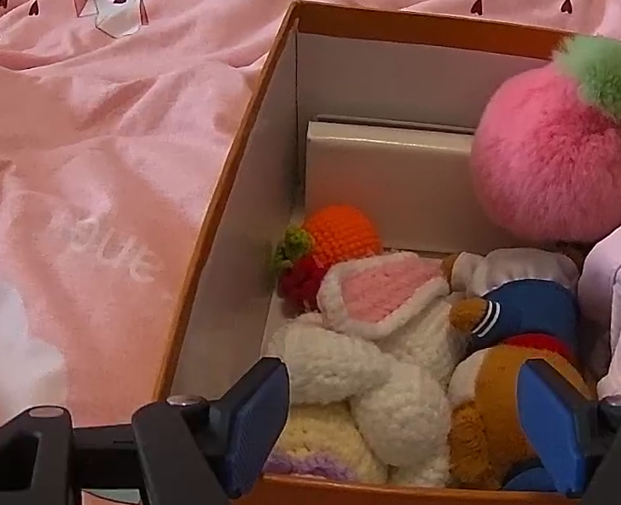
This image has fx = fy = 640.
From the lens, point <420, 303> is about 9 in away.
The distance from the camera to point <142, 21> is 18 in.
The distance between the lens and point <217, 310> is 8 in.
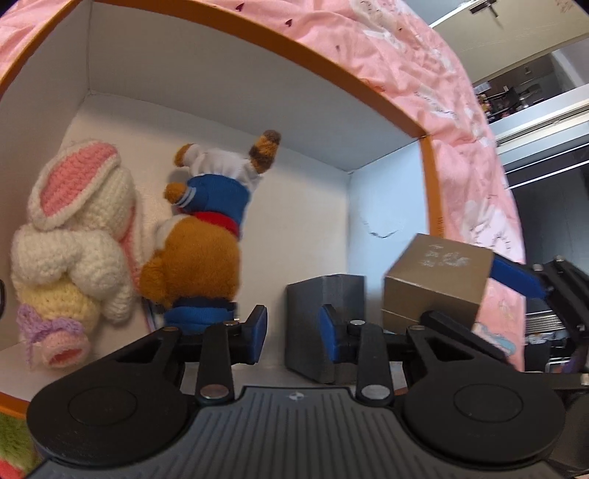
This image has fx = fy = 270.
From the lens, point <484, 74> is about 65 in away.
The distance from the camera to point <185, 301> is 5 in.
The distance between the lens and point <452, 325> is 5 in.
